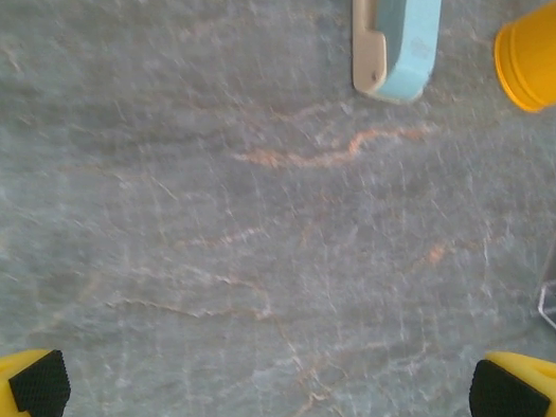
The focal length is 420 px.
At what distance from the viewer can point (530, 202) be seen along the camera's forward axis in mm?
407

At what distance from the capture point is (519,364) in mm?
82

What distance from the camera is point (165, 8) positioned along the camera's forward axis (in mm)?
261

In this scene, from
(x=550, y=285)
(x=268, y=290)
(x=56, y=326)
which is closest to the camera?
(x=56, y=326)

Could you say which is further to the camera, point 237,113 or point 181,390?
point 237,113

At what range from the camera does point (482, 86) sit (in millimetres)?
394

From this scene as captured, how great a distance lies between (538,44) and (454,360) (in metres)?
0.28

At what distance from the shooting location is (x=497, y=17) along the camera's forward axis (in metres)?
0.42

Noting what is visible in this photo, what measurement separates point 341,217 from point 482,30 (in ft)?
0.83

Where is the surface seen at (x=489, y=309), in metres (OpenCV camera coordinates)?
(0.184, 0.088, 0.364)

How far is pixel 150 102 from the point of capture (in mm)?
249

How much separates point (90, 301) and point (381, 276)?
202mm

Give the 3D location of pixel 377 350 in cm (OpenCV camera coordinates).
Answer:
(7.3, 10.4, 30.4)

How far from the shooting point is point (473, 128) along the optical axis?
1.253 feet

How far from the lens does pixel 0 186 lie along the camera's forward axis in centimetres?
20.8

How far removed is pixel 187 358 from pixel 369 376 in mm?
135

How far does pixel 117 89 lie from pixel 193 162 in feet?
0.20

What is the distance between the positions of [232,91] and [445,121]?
197 mm

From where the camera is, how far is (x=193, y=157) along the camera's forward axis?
258 mm

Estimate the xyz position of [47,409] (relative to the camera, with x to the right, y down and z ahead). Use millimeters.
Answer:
(-49, 42, 85)

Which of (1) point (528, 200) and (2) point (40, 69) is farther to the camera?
(1) point (528, 200)

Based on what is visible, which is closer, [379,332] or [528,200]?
[379,332]

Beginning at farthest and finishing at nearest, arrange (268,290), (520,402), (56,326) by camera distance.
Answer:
(268,290)
(56,326)
(520,402)
